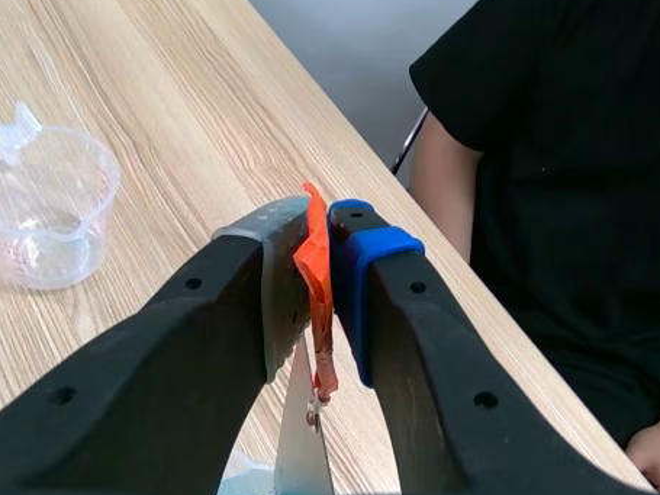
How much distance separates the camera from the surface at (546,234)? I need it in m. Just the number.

0.627

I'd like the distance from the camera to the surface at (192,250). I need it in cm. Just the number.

47.5

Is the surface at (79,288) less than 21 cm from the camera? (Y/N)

N

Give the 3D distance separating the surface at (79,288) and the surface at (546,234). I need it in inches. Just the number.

18.6

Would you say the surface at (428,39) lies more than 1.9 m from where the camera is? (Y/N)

N

